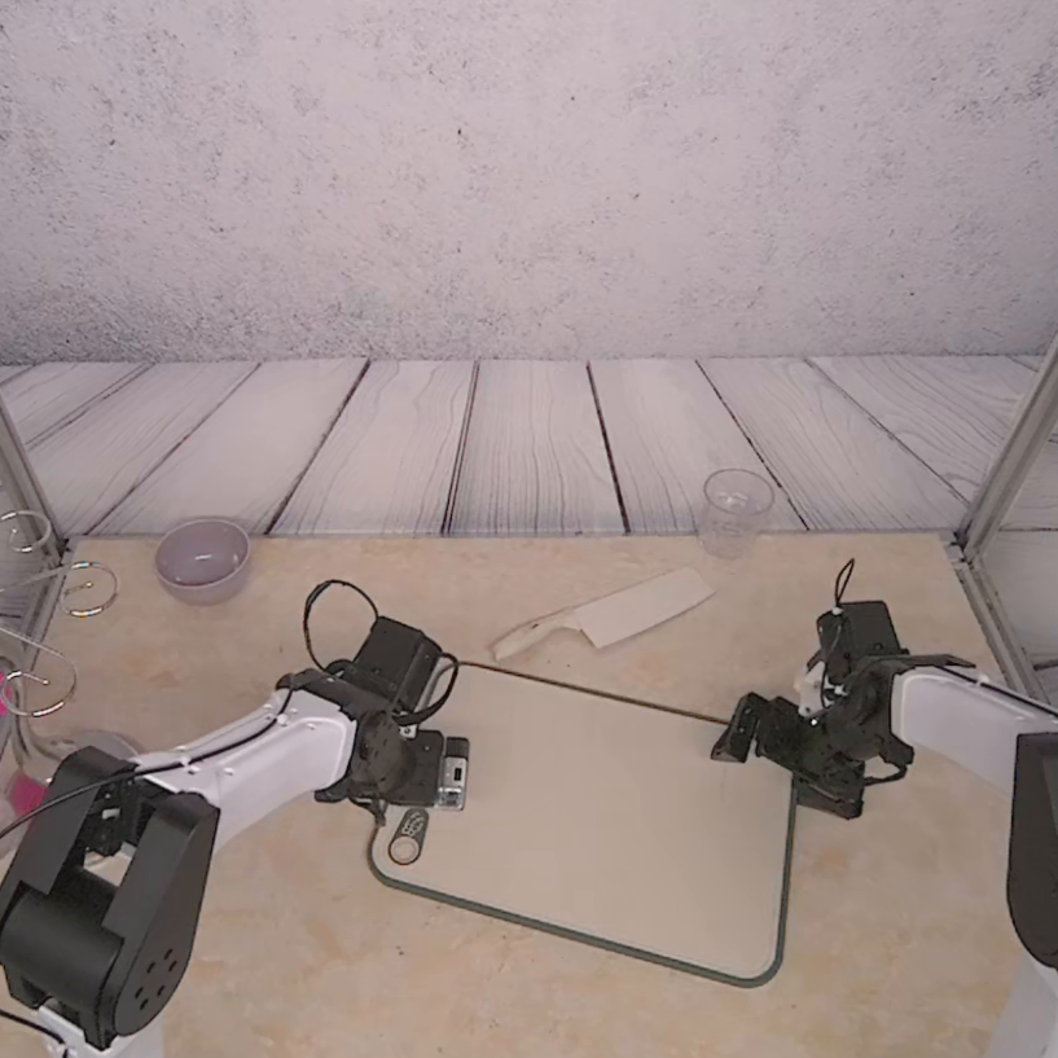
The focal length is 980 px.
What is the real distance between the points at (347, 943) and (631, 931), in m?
0.261
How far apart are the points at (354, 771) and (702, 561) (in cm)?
65.8
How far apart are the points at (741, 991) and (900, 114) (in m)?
0.803
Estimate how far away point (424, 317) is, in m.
1.045
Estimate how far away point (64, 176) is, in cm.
93.0
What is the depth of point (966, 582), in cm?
121.5
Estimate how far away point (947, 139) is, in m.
0.903
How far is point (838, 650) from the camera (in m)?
0.844
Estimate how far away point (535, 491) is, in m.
1.221
